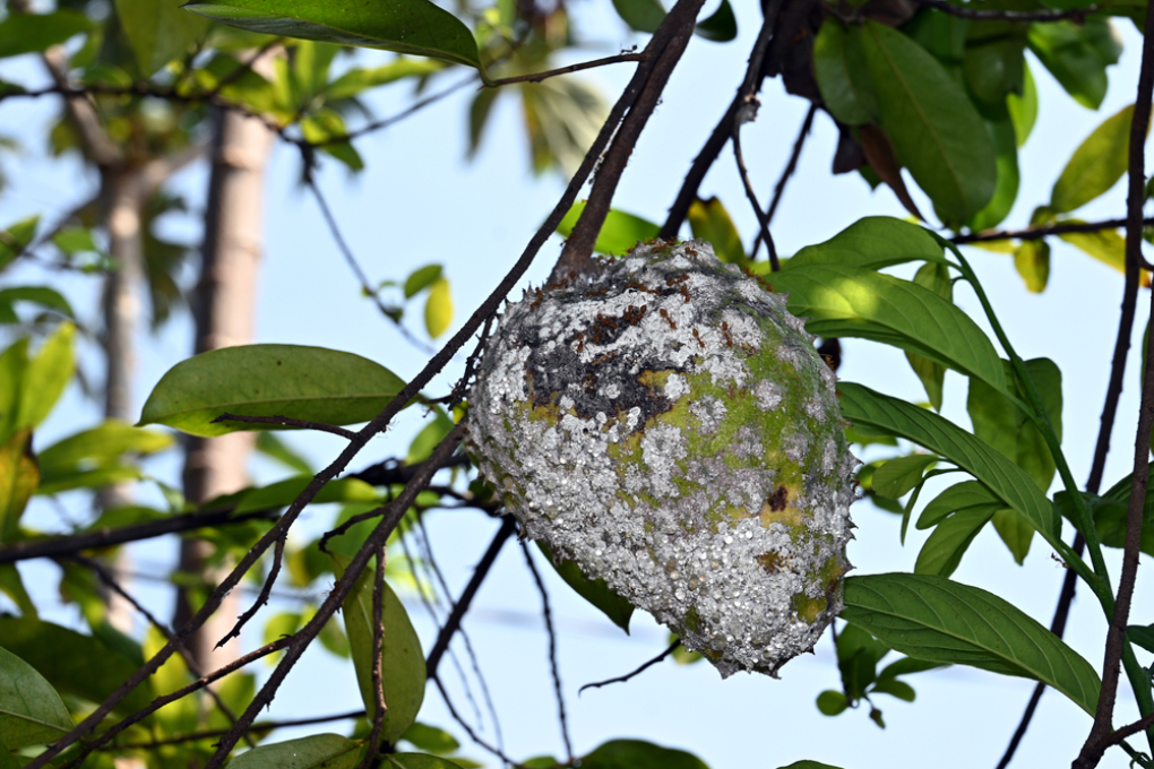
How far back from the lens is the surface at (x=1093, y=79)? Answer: 71.3 cm
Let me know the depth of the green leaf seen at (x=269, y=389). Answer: 52.4 cm
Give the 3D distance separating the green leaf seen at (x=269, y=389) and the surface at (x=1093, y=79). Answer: 51.2 cm
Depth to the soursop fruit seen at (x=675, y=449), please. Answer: 40.0 cm
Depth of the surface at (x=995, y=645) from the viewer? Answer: 43.4 cm
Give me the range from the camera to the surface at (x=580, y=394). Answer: 41.4 cm
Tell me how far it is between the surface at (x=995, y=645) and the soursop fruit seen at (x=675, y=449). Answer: 14.3 cm
